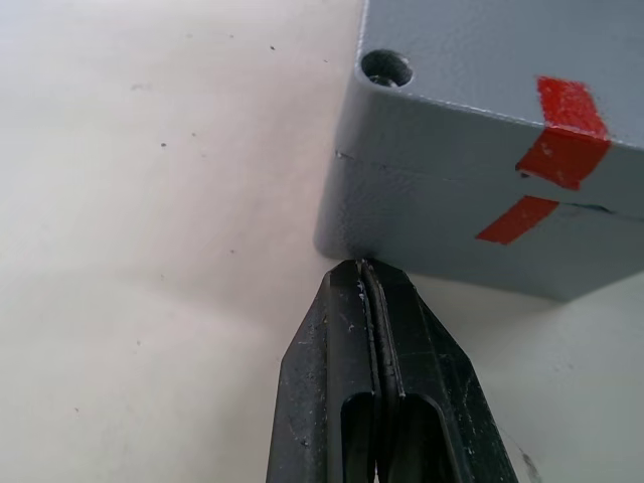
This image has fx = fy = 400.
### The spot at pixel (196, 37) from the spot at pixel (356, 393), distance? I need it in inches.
5.3

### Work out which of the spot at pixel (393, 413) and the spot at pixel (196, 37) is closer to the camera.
spot at pixel (393, 413)

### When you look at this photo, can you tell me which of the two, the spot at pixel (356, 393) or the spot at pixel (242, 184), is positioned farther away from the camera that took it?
spot at pixel (242, 184)

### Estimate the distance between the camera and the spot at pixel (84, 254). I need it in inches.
4.0

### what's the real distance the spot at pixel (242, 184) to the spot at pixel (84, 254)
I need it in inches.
1.8

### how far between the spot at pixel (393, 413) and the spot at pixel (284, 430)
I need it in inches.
0.6

